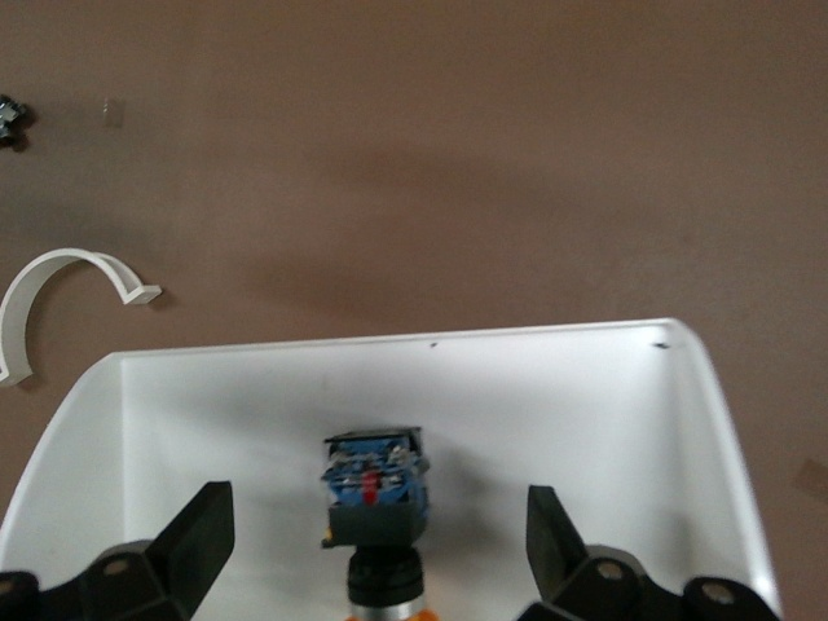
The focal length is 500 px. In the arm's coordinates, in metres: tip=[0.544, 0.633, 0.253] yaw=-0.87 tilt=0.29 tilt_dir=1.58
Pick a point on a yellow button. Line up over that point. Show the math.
Yellow button: pixel (375, 497)
Going straight down, the gripper lands at: (396, 481)
Gap right in the image: about -0.007 m
Gap up in the image: about -0.004 m
Image right, in the arm's axes = (cos(yaw), sin(yaw)) = (cos(-0.87), sin(-0.87)) = (0.645, -0.764)
Image up, in the arm's axes = (-sin(yaw), cos(yaw)) = (0.764, 0.645)
Move = gap right * image right + gap up * image up = -0.007 * (0.645, -0.764) + (-0.004) * (0.764, 0.645) = (-0.008, 0.003) m
Target = tip + move = (0.544, 0.633) + (-0.008, 0.003) = (0.536, 0.636) m
Distance to move = sqrt((-0.008)^2 + 0.003^2) = 0.009 m
Lined up already (within 0.02 m)? 0.009 < 0.02, so yes
